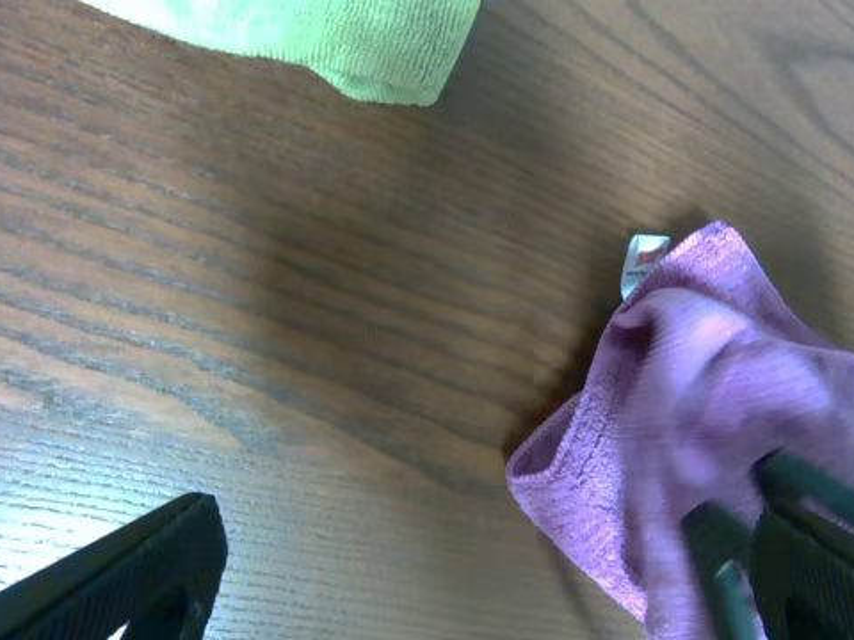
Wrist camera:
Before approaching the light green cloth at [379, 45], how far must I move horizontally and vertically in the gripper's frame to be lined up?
Left 33 millimetres, up 70 millimetres
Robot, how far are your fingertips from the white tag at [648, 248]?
195 millimetres
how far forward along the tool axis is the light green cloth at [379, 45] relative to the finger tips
137 millimetres
